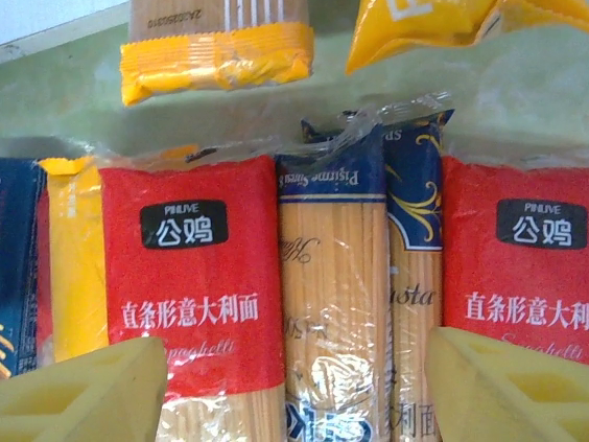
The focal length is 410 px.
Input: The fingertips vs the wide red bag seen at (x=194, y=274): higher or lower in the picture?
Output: Lower
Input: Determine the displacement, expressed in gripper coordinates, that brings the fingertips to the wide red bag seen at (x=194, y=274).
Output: Left 43 millimetres, then down 36 millimetres, then forward 79 millimetres
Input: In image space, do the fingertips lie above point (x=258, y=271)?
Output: No
